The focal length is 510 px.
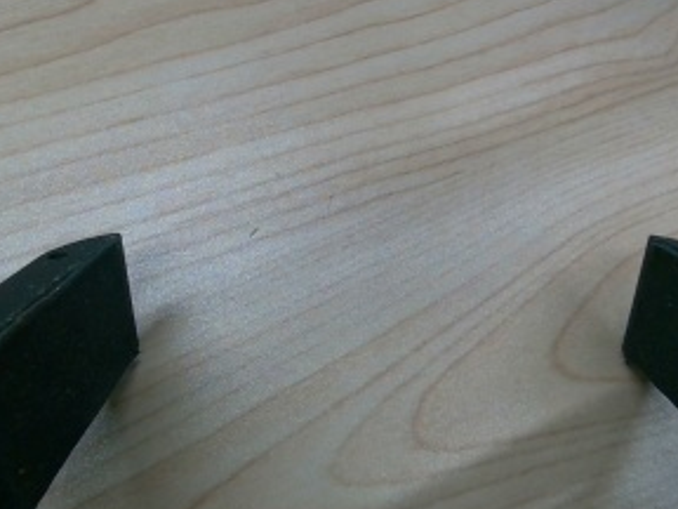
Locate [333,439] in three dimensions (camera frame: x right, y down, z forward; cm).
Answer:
(-0.1, 3.2, 8.9)

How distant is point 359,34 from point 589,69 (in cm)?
5.7

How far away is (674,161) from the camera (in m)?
0.113

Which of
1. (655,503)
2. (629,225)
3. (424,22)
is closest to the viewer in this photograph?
(655,503)

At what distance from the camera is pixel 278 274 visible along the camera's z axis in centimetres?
10.2

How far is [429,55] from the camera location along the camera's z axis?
0.125 m

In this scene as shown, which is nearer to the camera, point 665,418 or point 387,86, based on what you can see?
point 665,418

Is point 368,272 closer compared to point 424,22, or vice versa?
point 368,272

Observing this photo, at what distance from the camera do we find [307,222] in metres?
0.106

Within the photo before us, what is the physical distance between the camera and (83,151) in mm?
113

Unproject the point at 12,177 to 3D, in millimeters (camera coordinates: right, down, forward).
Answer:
(-71, -17, 110)

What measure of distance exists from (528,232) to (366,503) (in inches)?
2.41

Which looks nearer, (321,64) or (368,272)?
(368,272)

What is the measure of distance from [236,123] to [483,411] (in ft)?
0.263

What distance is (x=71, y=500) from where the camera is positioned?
3.35 inches

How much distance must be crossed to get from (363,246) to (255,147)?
34mm

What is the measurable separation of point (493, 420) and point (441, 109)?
0.069 metres

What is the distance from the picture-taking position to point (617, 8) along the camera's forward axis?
5.21 inches

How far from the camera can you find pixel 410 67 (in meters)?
0.124

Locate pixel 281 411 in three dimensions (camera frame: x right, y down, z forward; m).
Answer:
(-0.010, 0.028, 0.091)

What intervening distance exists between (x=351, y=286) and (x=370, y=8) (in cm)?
7.7

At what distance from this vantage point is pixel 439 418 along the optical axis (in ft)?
0.297

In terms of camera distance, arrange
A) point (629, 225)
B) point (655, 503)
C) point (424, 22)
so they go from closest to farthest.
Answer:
point (655, 503) < point (629, 225) < point (424, 22)
